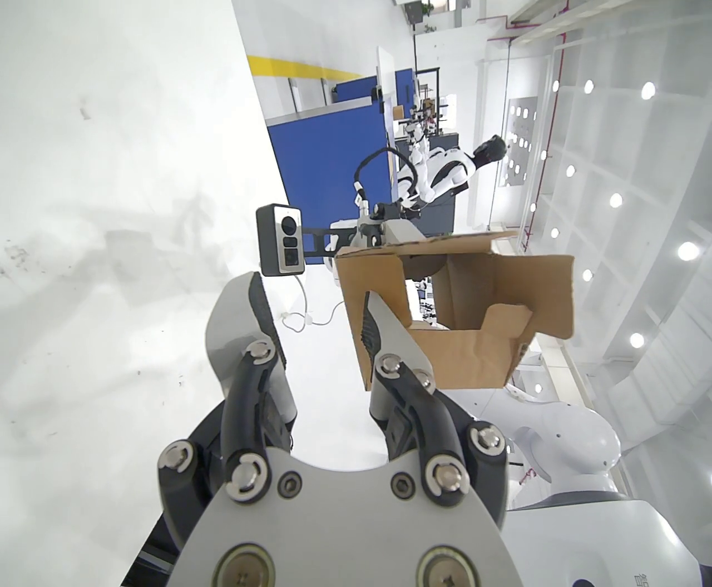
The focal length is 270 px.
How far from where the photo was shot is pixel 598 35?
14.486 ft

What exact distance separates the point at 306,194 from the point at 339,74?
8.342 feet

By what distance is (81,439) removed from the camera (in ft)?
0.683

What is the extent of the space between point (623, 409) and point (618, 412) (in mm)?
130

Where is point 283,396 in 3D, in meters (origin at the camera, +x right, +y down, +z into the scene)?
(-0.022, 0.034, 0.093)

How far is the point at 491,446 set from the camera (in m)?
0.071

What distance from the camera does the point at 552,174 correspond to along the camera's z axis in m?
6.311

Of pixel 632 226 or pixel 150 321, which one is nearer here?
pixel 150 321

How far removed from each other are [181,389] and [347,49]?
397.5 cm

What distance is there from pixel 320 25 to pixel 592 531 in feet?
11.135

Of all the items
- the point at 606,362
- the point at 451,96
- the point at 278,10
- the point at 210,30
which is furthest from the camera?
the point at 451,96

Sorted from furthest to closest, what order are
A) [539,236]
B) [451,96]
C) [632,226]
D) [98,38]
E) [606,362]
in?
[539,236] > [451,96] > [606,362] > [632,226] > [98,38]

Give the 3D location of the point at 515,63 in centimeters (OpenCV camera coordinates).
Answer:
(384.5, -543.4, 561.6)

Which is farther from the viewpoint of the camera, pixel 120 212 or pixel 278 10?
pixel 278 10

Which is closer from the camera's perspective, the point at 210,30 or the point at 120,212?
the point at 120,212

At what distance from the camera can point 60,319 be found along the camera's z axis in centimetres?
19.7

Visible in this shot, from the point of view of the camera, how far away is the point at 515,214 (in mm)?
7024

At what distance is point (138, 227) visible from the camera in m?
0.257

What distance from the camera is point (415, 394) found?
0.260 feet

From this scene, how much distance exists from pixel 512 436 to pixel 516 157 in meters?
8.113

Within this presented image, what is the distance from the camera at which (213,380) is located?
13.93 inches

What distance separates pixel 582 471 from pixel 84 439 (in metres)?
0.630

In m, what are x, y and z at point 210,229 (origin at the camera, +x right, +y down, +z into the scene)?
(-0.179, -0.094, 0.345)
